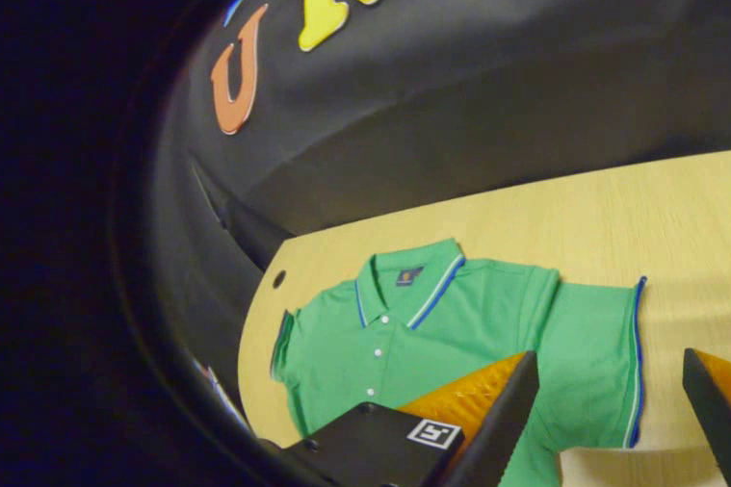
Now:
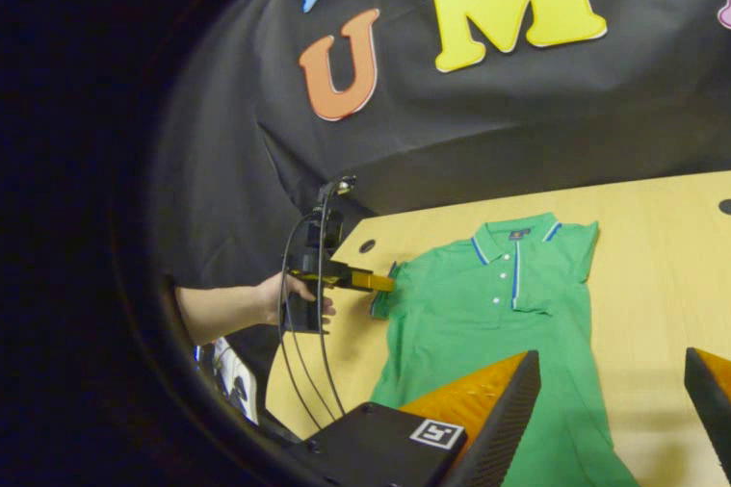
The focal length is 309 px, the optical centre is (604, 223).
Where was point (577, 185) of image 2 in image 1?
[501, 184]
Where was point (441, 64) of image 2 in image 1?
[304, 42]
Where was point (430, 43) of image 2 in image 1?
[296, 21]
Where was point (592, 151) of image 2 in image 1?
[513, 129]
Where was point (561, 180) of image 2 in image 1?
[475, 178]
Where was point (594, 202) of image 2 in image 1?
[527, 211]
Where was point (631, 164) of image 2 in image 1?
[581, 145]
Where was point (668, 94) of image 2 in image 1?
[636, 21]
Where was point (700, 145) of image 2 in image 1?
[698, 109]
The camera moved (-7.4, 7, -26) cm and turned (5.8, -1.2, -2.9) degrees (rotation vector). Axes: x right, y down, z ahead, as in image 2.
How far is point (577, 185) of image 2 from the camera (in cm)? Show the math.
Same point in image 1: (501, 184)
Lens distortion: too large to triangulate
Estimated depth ≈ 68.6 cm
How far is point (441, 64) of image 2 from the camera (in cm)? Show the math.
Same point in image 1: (304, 42)
Lens distortion: too large to triangulate
Estimated depth ≈ 48.5 cm
